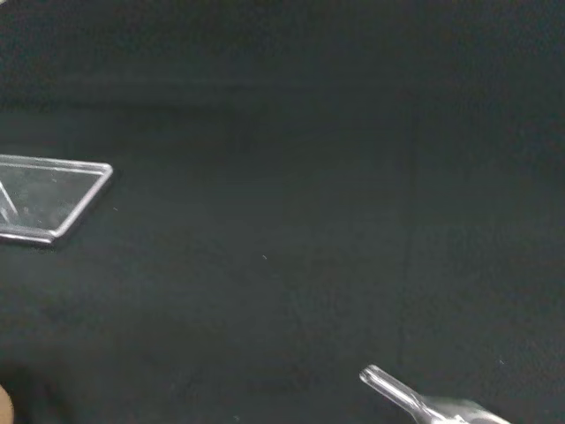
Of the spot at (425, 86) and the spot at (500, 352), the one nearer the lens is the spot at (500, 352).
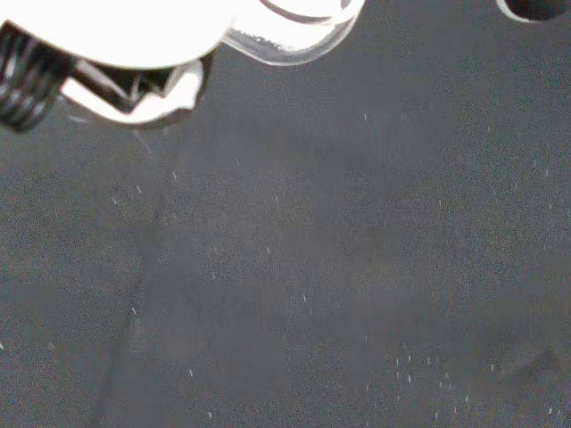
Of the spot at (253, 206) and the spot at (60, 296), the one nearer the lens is the spot at (60, 296).
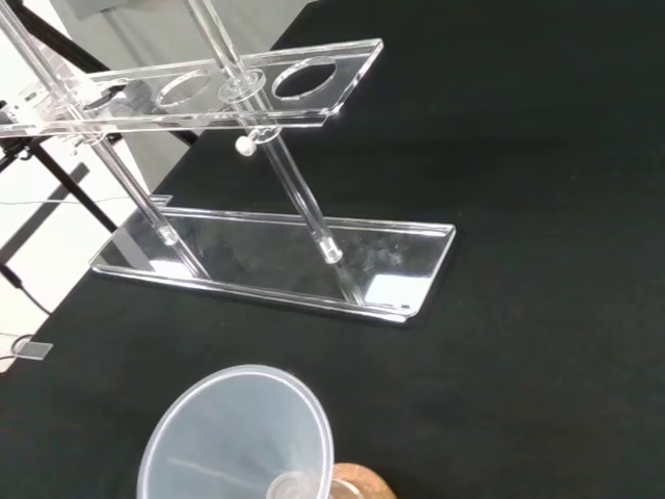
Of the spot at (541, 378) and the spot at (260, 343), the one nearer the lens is the spot at (541, 378).
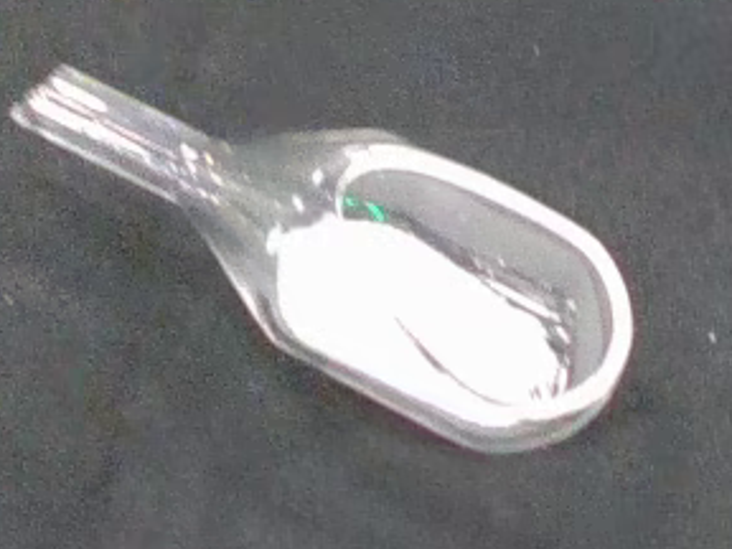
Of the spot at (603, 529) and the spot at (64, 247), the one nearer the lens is the spot at (603, 529).
